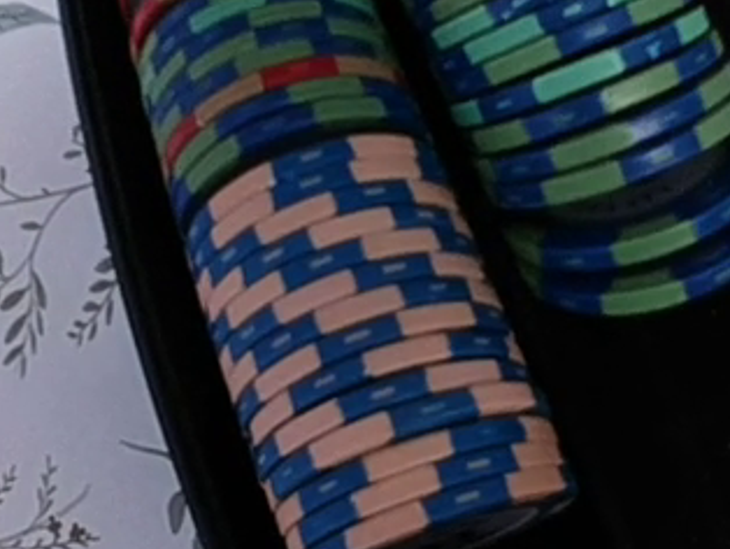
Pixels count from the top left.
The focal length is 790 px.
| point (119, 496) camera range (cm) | 15 |
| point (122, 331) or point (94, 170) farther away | point (122, 331) |
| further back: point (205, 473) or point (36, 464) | point (36, 464) |
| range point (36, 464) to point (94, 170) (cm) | 7 |
